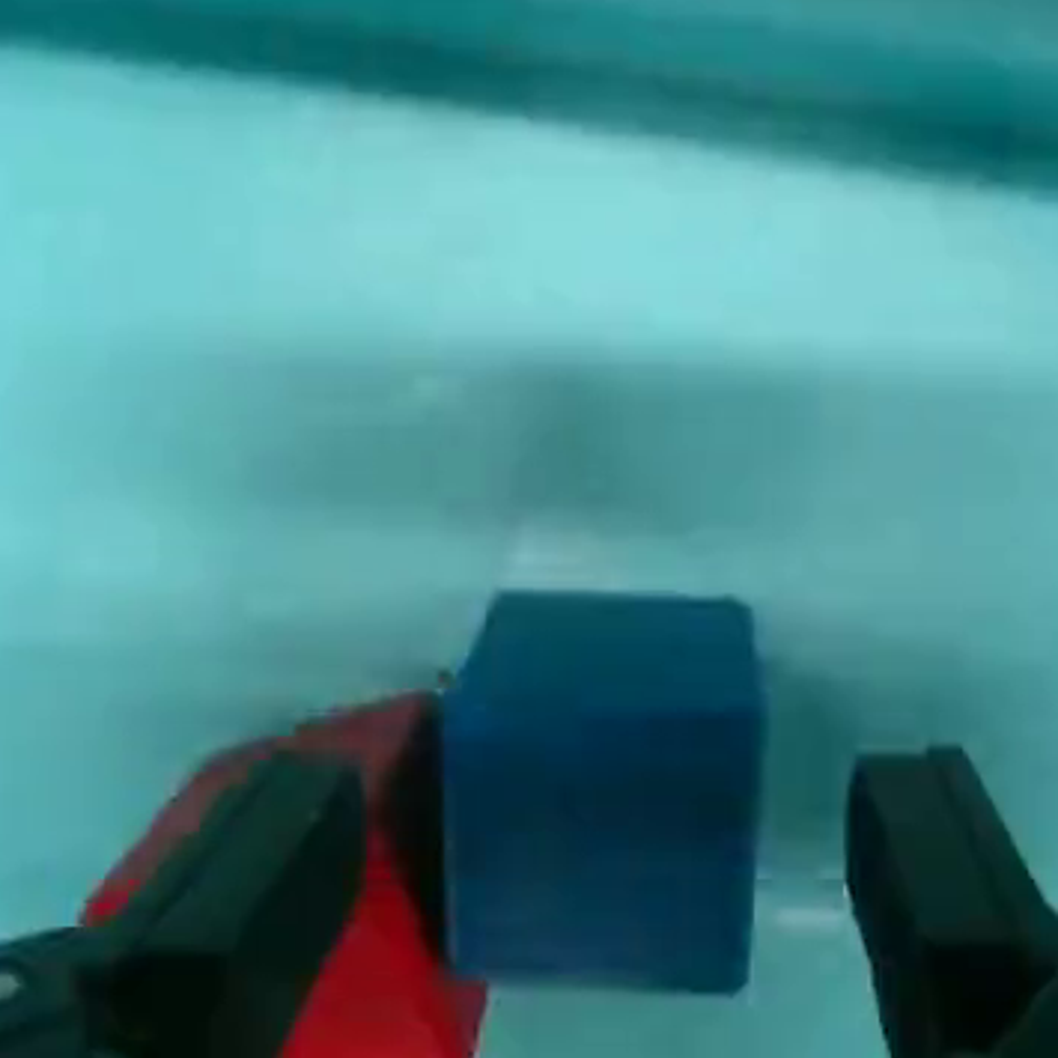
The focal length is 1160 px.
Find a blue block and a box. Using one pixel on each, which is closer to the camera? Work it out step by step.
Blue block: pixel (600, 713), depth ≈ 17.2 cm
Box: pixel (302, 222), depth ≈ 20.6 cm
Depths: 17.2 < 20.6
Answer: blue block
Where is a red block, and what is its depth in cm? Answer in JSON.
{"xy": [388, 1026], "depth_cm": 18.0}
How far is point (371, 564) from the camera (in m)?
0.219
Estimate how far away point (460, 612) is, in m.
0.221
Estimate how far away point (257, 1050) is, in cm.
10.7
